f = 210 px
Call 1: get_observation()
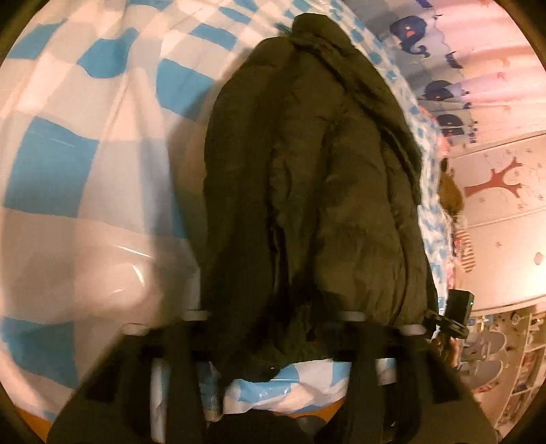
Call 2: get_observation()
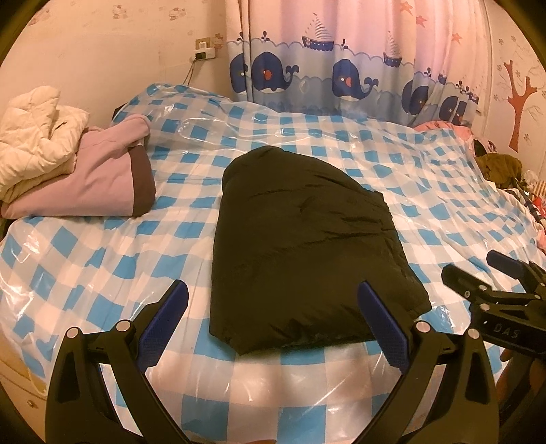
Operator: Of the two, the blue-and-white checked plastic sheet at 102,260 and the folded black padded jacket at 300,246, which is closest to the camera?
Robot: the folded black padded jacket
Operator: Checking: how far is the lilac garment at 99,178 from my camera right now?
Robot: about 36.4 centimetres
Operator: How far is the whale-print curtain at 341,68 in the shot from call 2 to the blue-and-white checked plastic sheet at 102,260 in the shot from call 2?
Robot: about 120.4 centimetres
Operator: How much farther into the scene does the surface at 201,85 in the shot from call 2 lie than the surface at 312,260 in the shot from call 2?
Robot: about 80.9 centimetres
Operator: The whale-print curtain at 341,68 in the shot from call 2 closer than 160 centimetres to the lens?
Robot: yes
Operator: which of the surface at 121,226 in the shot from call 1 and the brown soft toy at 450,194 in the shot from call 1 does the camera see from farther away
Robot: the brown soft toy at 450,194 in the shot from call 1
